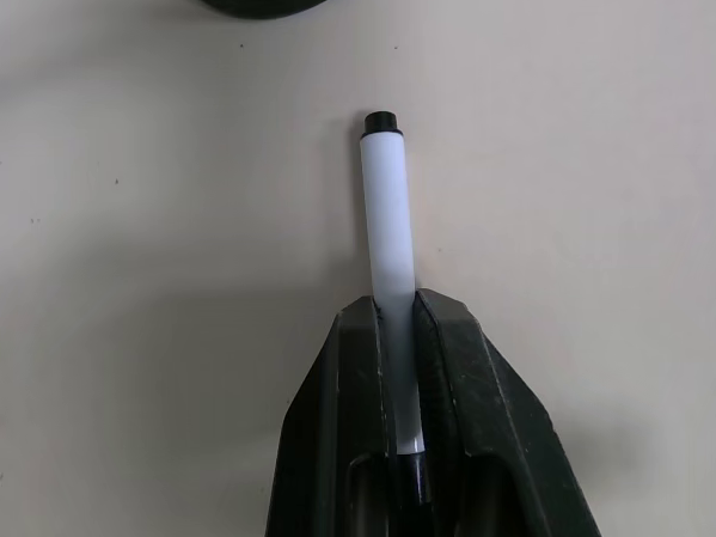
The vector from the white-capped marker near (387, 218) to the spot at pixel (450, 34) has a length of 1.8 inches.
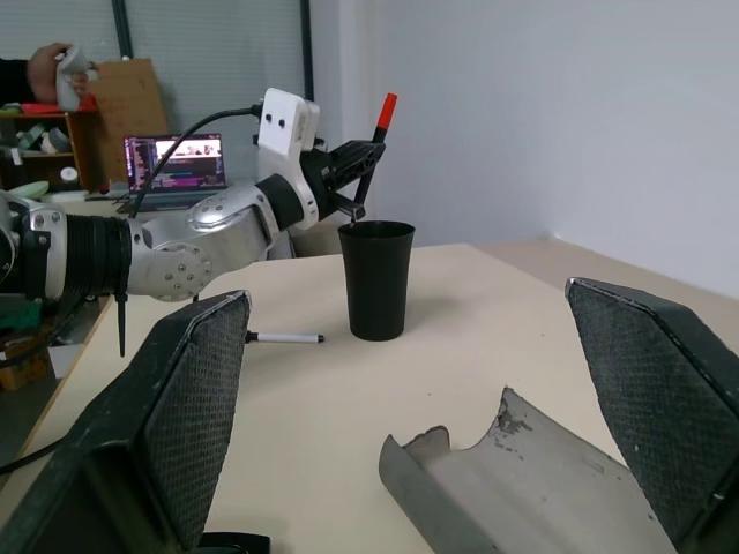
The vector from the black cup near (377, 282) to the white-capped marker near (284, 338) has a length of 4.6 inches.
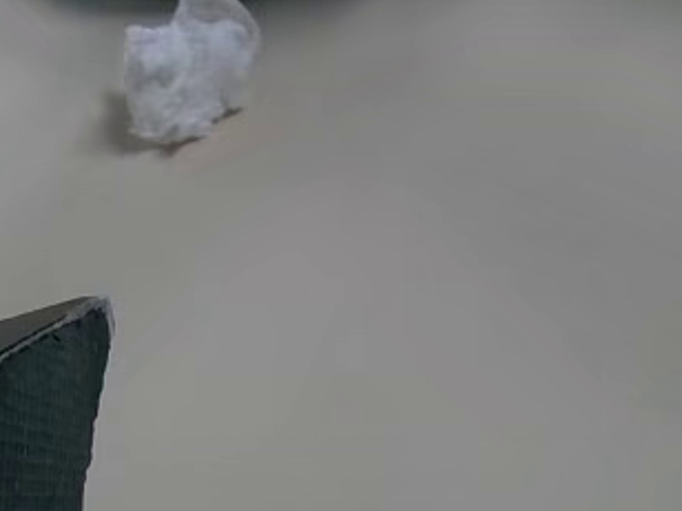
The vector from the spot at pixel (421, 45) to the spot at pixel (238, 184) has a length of 3.1 inches.
